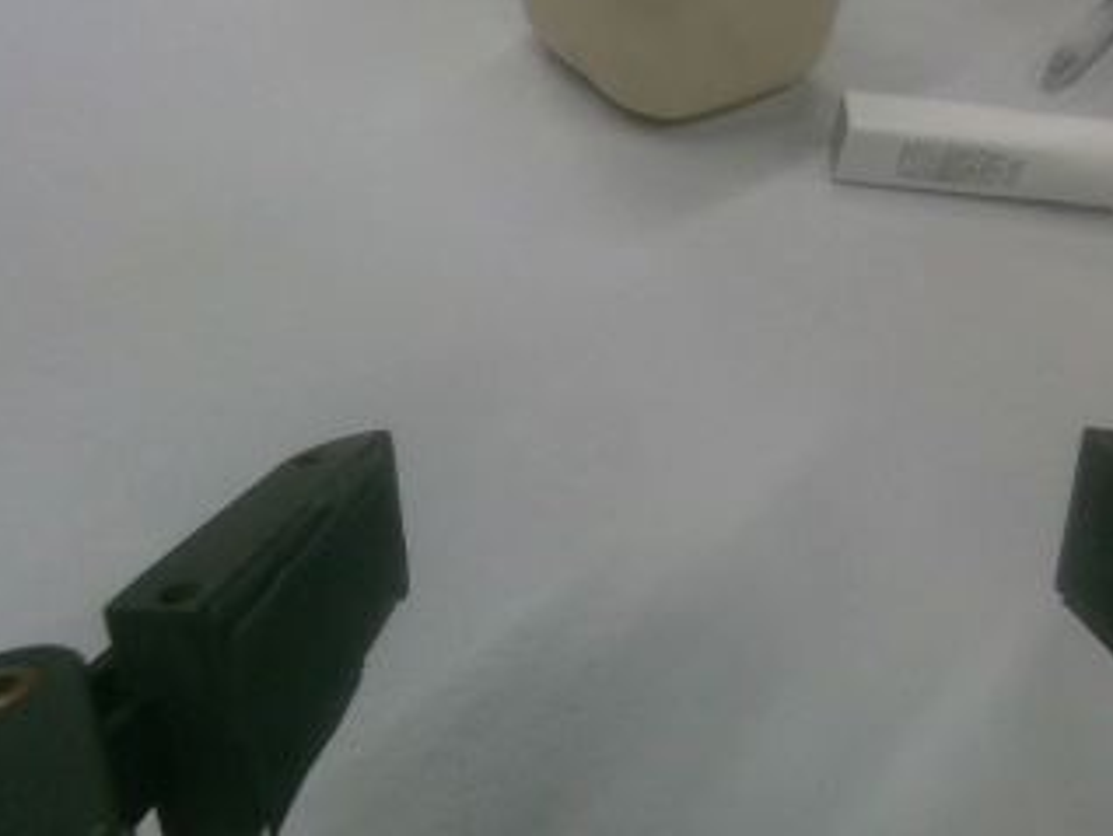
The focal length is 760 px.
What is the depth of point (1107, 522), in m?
0.086
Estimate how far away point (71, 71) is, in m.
0.221
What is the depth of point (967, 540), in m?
0.156
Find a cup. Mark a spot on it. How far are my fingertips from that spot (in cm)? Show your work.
Where the fingertips would meet: at (723, 467), depth ≈ 11.4 cm
Cup: at (687, 50), depth ≈ 20.5 cm
Ahead = object depth - fingertip depth = 20.5 - 11.4 = 9.1 cm
Right of the fingertips ≈ -0.2 cm
Down from the fingertips ≈ -10.7 cm
Distance = √(ahead² + right² + down²) = √(9.1² + (-0.2)² + (-10.7)²) = 14.0 cm
